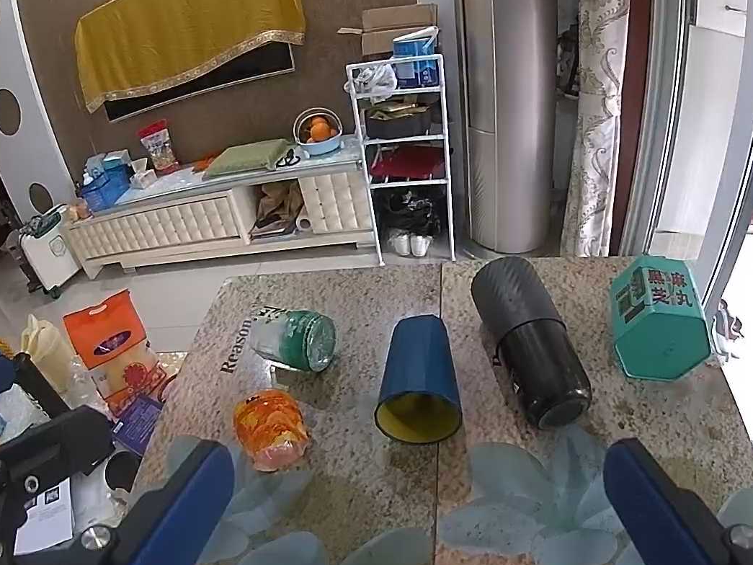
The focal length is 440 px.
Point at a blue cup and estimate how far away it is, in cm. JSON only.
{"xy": [418, 377], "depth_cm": 37.5}
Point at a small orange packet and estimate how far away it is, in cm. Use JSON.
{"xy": [272, 429], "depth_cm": 36.7}
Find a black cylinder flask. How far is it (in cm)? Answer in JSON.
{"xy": [531, 344], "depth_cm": 39.6}
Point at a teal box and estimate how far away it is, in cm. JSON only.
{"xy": [658, 325], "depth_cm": 37.9}
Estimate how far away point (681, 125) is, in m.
1.313
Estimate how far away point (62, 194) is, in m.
2.014
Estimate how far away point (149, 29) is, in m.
1.388
